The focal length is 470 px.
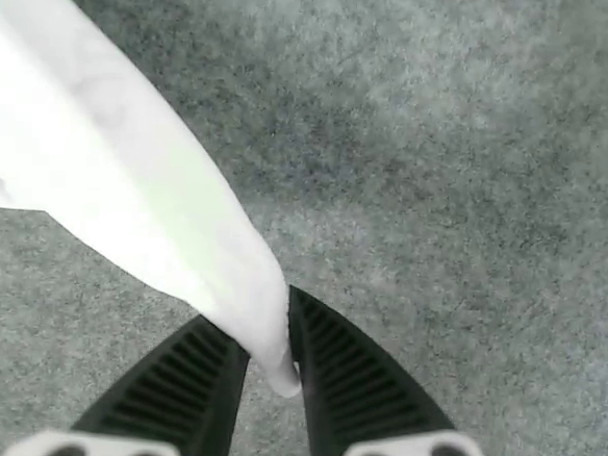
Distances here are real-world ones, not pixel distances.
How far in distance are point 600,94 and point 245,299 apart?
17.9 cm

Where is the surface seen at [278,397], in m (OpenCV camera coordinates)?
(-0.012, 0.081, 0.227)

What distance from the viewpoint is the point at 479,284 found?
21.7 centimetres

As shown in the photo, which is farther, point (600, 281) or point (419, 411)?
point (600, 281)

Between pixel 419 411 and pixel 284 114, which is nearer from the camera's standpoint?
pixel 419 411

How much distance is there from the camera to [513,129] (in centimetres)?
20.1

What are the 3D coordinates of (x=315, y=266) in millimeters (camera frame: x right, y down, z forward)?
(5, 17, 210)

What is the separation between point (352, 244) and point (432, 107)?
0.067 meters

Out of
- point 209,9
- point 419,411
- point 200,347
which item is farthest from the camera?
point 209,9

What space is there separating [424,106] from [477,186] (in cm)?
4.3

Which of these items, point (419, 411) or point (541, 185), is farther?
point (541, 185)

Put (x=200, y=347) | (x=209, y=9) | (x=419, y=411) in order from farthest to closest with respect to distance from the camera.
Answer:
(x=209, y=9) → (x=200, y=347) → (x=419, y=411)

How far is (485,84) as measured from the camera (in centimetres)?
19.5

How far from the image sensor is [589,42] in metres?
0.194

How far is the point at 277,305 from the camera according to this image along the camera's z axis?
12.5 centimetres

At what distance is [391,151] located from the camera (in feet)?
0.654

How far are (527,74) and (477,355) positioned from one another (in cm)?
13.0

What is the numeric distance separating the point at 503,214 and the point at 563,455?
0.464ft

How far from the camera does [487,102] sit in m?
0.197

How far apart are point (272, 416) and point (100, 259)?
4.31 inches

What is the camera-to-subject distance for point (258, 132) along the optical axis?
193mm

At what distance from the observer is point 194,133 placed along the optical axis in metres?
0.191

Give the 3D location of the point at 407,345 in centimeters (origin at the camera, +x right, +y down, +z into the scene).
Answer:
(4.9, 5.6, 22.3)
